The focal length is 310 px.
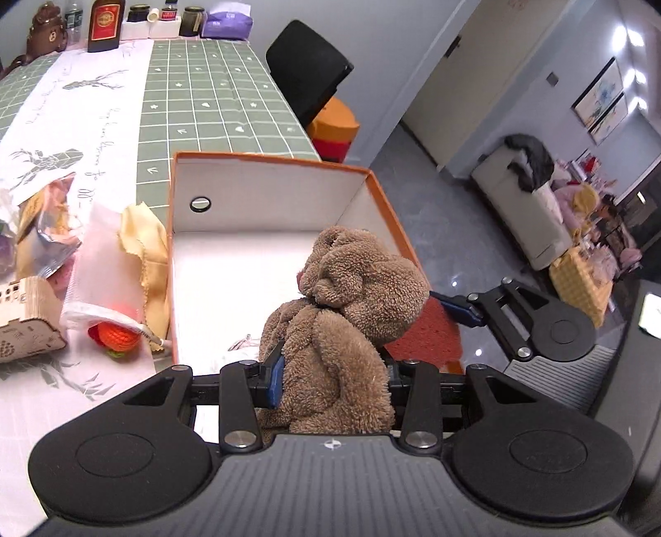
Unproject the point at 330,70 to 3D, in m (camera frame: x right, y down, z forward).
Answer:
(-0.005, -0.435, 0.553)

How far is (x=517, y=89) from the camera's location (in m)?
1.625

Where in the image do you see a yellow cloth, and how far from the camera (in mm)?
[145, 248], 240 mm

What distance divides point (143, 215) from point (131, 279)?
0.278 ft

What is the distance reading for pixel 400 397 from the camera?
9.7 centimetres

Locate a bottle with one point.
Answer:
(105, 24)

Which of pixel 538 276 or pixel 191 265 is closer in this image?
pixel 191 265

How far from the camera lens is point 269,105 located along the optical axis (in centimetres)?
54.3

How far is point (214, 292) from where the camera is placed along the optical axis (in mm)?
305

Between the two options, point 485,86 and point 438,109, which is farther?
point 438,109

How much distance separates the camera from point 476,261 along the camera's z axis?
6.319 feet

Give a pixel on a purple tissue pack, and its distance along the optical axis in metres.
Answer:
[227, 24], 0.658 metres

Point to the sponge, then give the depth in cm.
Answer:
[433,330], 20.2 cm

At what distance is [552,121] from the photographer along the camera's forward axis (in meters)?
1.970

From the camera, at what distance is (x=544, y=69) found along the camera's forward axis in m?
1.416

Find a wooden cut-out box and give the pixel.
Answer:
(24, 318)

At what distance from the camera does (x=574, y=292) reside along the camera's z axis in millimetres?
1839

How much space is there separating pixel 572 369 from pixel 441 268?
5.539 ft

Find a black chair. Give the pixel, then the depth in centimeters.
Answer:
[307, 70], 60.8 centimeters

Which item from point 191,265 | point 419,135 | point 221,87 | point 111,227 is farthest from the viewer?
point 419,135

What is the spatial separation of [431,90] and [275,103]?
239.6 centimetres

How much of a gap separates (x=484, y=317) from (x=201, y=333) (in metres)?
0.246

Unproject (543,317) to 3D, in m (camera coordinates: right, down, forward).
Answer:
(0.126, 0.026, 0.151)
